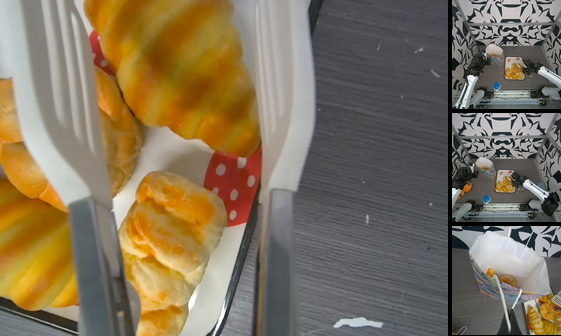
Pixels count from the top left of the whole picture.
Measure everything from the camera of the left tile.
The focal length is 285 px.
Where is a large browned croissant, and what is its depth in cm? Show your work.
Position in the image: (175, 52)
Opposite edges: (116, 76), (241, 44)
Size in the image = √((241 - 116)² + (76 - 44)²) = 129 px
Actual size ≈ 7.3 cm
Depth = focal length · actual size / size in the image = 285 · 7.3 / 129 = 16.1 cm
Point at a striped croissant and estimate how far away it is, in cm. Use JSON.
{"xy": [21, 246], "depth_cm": 16.7}
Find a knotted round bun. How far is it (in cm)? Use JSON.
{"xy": [123, 135], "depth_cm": 16.5}
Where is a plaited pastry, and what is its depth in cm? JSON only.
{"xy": [171, 228], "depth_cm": 15.9}
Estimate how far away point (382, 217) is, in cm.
19.8
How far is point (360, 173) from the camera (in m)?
0.196
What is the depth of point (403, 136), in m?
0.192
